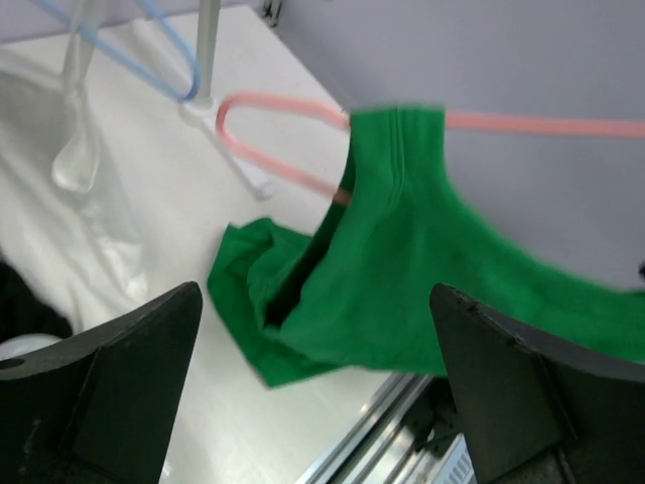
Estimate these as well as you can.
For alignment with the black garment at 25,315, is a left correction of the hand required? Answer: Yep
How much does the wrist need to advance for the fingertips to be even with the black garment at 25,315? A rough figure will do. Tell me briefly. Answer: Approximately 10 centimeters.
